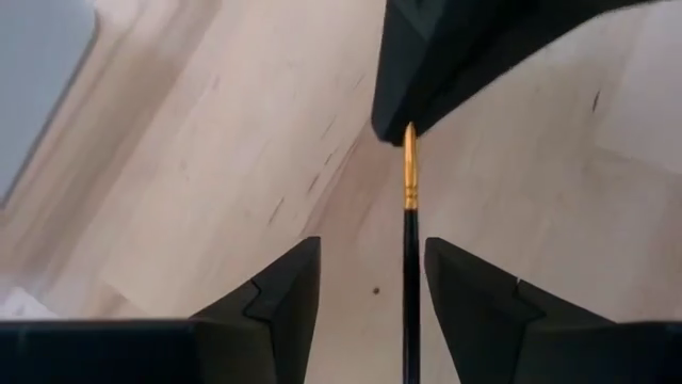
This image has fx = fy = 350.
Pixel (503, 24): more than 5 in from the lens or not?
no

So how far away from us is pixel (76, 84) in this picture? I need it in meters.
0.202 m

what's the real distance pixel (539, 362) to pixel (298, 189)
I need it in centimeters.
12.3 cm

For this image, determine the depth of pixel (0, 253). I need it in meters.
0.187 m

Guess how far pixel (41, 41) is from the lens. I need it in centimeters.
20.5 cm

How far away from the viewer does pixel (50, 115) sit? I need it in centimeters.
20.0 cm

